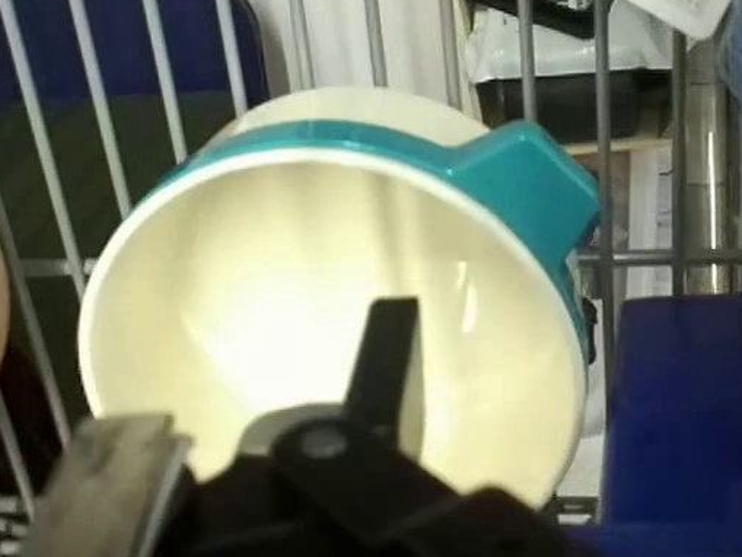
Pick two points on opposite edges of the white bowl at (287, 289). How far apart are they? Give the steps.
Actual span: about 11.5 cm
Opposite edges: (92, 272), (582, 307)
Apparent span = sqrt((582 - 92)^2 + (307 - 272)^2) = 491 px
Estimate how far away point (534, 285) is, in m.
0.264
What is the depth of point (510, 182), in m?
0.241
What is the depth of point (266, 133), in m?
0.243
